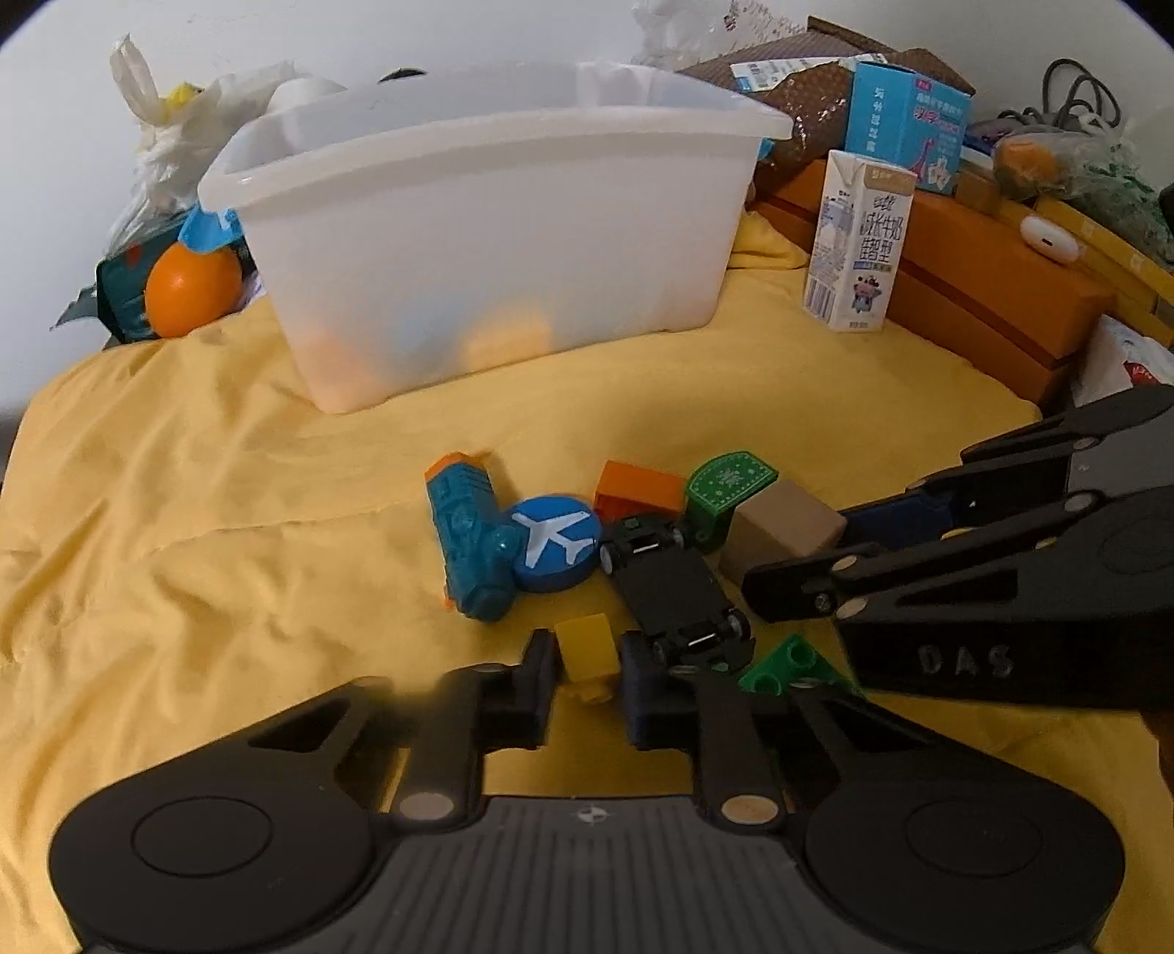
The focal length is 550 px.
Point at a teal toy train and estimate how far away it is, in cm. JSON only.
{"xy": [470, 540], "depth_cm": 16.9}
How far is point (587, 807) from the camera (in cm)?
6.1
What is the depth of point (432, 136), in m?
0.152
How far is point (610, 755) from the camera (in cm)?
13.9
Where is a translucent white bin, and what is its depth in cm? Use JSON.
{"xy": [500, 221], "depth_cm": 20.2}
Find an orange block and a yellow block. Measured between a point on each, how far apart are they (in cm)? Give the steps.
Orange block: pixel (639, 492), depth ≈ 18.9 cm
Yellow block: pixel (588, 650), depth ≈ 13.8 cm
Offset in the image plane ≈ 4.6 cm
Depth offset = 18.9 − 13.8 = 5.1 cm
Straight-line distance = √(offset in the image plane² + depth offset²) = √(4.6² + 5.1²) = 6.9 cm
